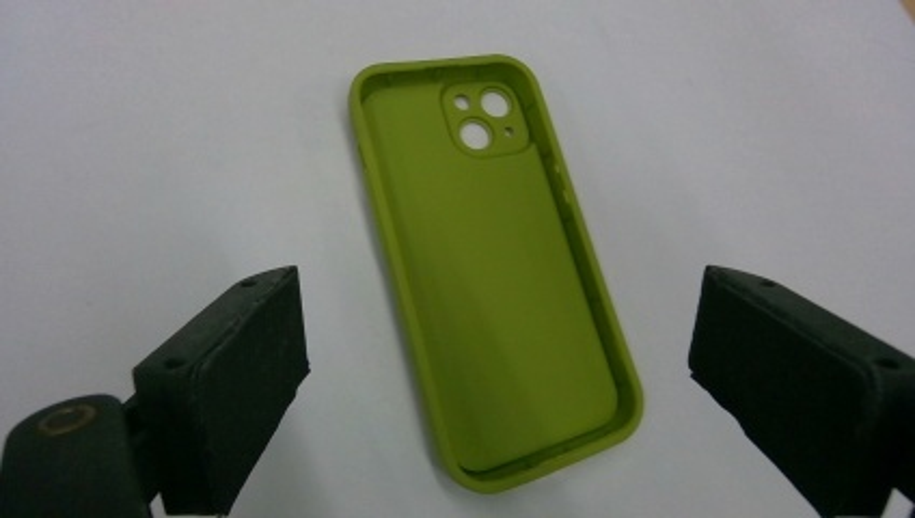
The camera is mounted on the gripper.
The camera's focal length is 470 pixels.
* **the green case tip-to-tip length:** 157 mm
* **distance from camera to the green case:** 169 mm
